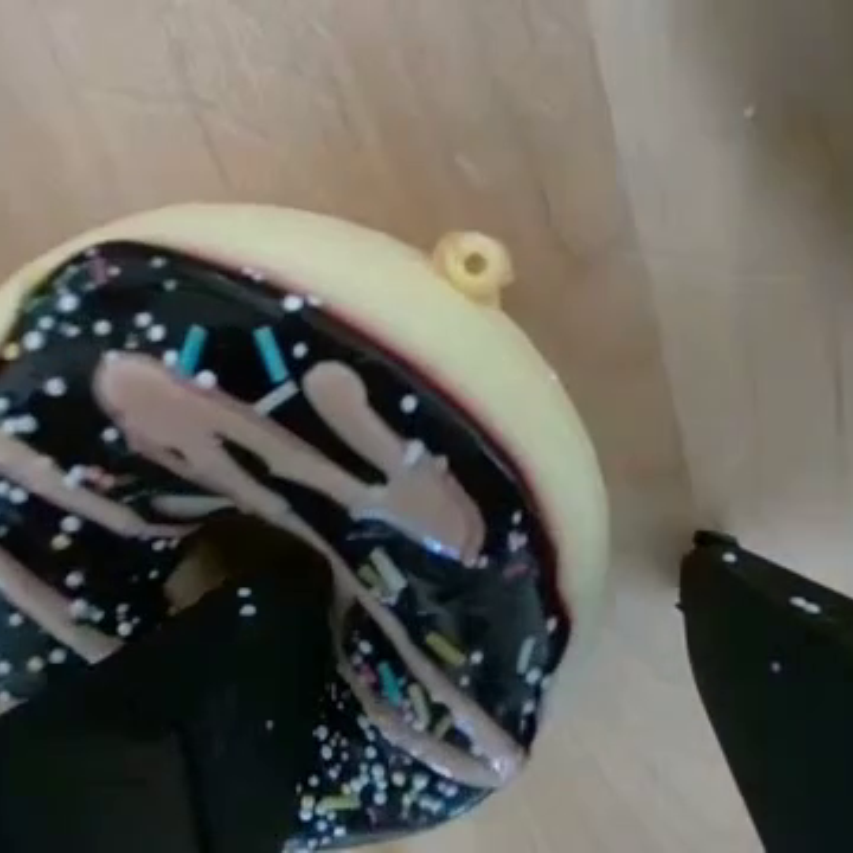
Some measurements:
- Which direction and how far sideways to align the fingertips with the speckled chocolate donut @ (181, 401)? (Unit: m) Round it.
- 0.04m left
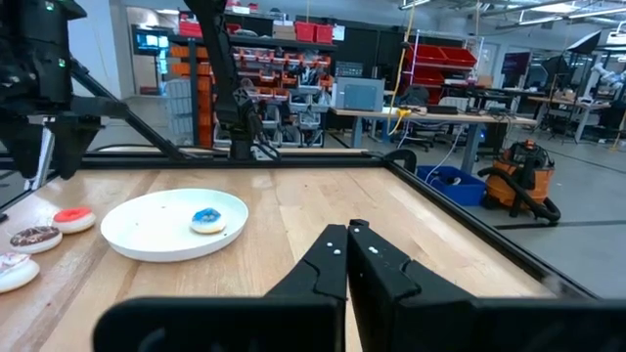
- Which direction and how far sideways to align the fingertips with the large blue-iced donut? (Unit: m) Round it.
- 0.16m left
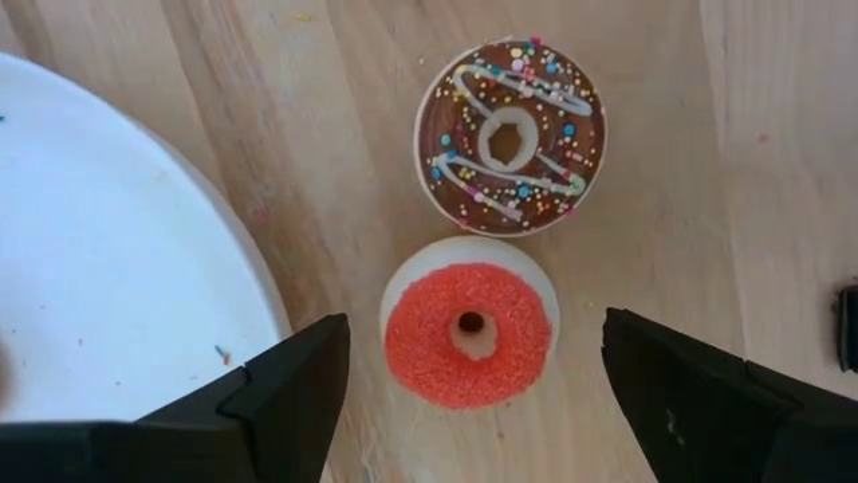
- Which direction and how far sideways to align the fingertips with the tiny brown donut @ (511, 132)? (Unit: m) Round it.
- 0.01m right
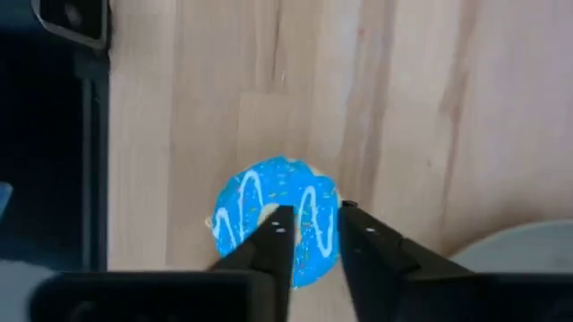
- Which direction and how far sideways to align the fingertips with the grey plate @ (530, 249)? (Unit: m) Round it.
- 0.14m right
